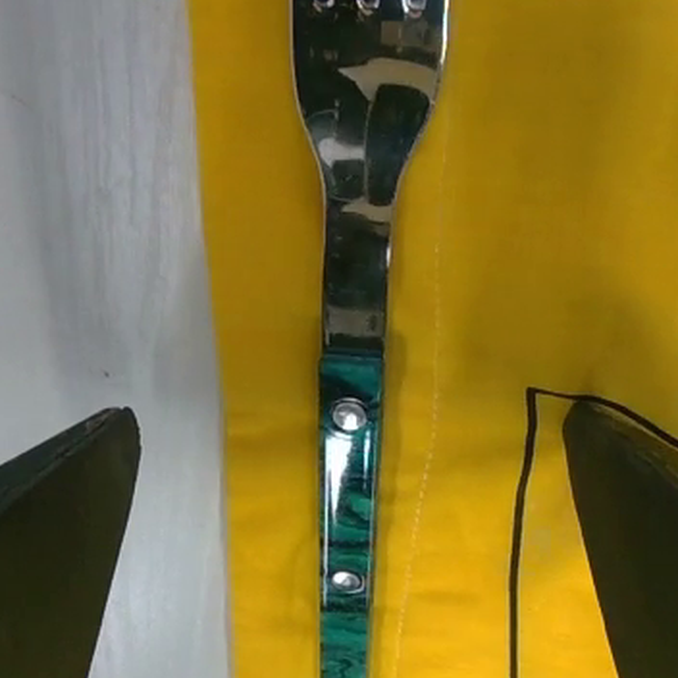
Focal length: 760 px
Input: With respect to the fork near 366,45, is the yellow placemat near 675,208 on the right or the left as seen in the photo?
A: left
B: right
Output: B
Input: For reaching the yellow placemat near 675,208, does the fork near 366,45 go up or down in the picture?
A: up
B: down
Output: B
